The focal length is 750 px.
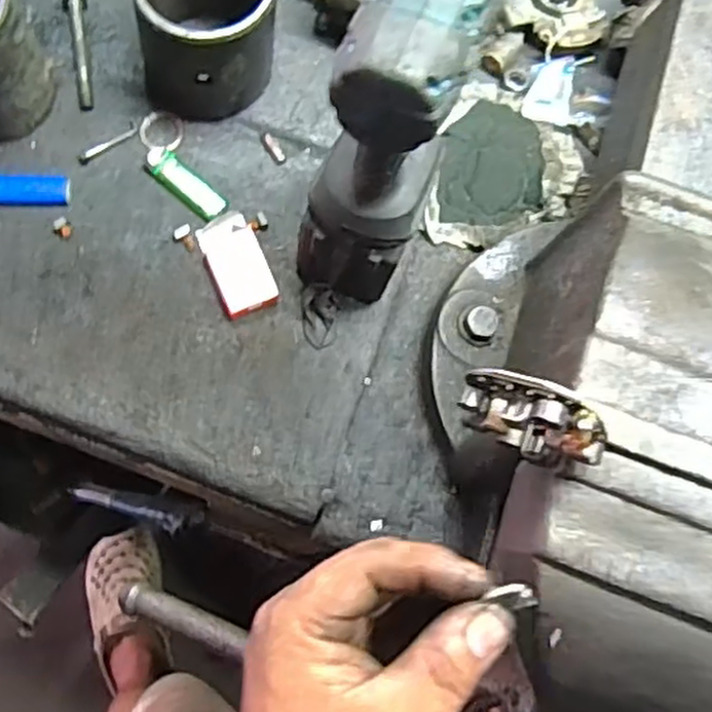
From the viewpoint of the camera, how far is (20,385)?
0.558 metres

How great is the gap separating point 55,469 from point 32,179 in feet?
1.982

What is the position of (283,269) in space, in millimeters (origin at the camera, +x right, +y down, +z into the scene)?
(-62, -71, 605)

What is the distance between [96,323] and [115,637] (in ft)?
2.618

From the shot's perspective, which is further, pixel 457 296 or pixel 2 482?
pixel 2 482

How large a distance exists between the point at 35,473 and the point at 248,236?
63.7cm

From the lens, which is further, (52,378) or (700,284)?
(52,378)

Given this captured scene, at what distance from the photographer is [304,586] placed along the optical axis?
307 mm

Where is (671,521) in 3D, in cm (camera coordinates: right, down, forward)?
(12.4, 6.5, 33.1)

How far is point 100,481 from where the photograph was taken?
1.136 meters

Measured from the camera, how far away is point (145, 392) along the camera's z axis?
57.2cm

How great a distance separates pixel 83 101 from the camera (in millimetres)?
612

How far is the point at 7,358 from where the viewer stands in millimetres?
566

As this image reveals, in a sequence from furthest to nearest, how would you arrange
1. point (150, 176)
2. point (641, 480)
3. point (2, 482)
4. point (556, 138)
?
point (2, 482) → point (556, 138) → point (150, 176) → point (641, 480)

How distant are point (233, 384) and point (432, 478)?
0.543ft

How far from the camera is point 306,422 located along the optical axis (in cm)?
58.4

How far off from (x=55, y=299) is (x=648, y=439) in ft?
1.463

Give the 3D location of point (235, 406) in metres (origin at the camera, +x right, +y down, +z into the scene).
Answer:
(-0.095, 0.037, 0.579)

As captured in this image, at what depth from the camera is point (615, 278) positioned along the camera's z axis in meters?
0.373

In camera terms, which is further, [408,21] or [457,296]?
[457,296]

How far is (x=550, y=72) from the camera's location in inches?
26.57

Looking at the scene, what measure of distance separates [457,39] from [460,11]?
0.059ft

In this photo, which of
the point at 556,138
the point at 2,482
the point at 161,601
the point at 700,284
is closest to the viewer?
the point at 700,284
